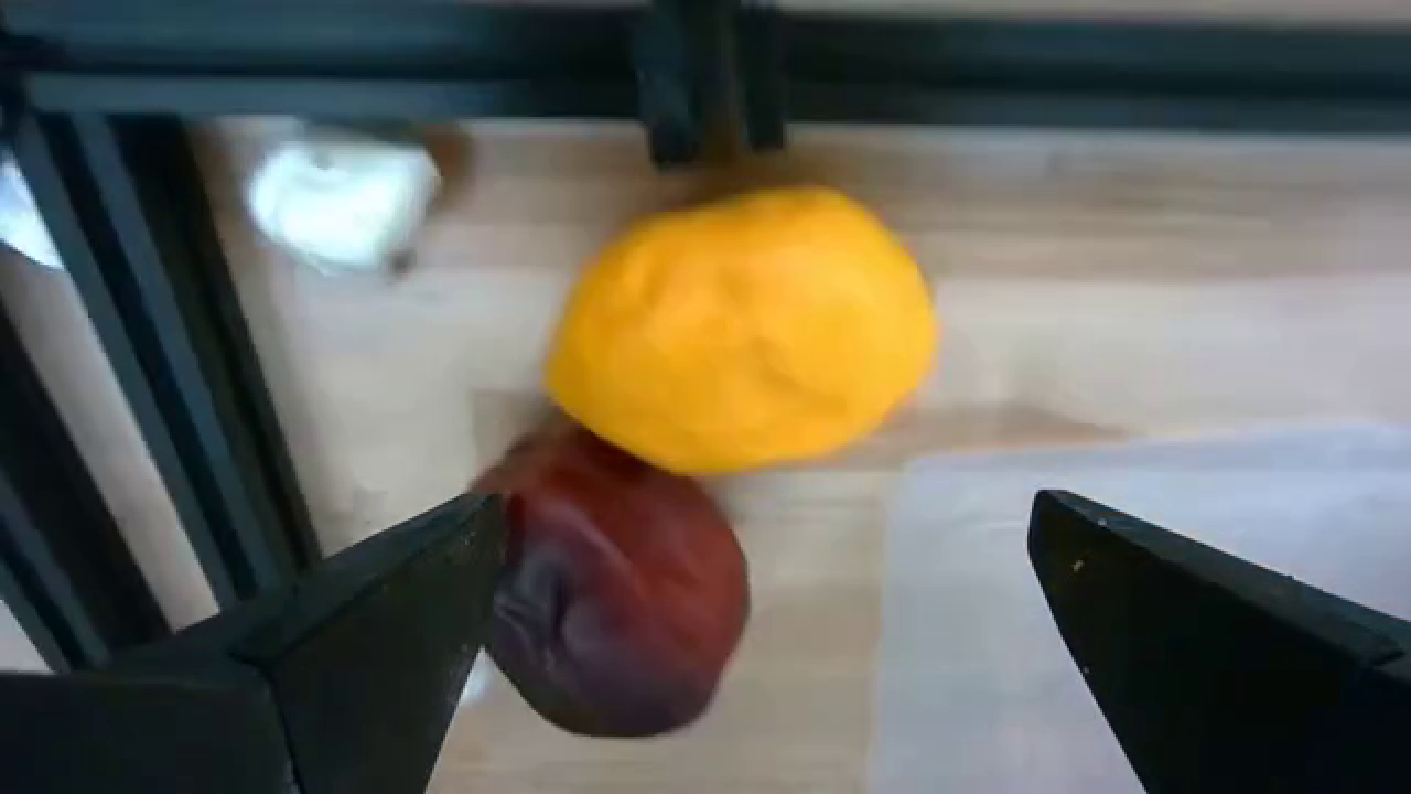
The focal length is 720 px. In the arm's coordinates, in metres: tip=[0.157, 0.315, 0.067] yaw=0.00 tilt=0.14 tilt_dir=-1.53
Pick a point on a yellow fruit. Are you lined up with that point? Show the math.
Yellow fruit: at (746, 340)
Going straight down, the gripper lands at: (766, 447)
Error right in the image: about -0.004 m
Error up in the image: about 0.021 m
Image right, in the arm's axes = (cos(yaw), sin(yaw)) = (cos(0.00), sin(0.00)) = (1.000, 0.000)
Image up, in the arm's axes = (-sin(yaw), cos(yaw)) = (0.000, 1.000)
Move = error right * image right + error up * image up = -0.004 * (1.000, 0.000) + 0.021 * (0.000, 1.000) = (-0.004, 0.021) m
Target = tip + move = (0.157, 0.315) + (-0.004, 0.021) = (0.153, 0.336) m
Length of the move = sqrt((-0.004)^2 + 0.021^2) = 0.021 m
Lined up (within 0.02 m)? 0.021 >= 0.02, so no
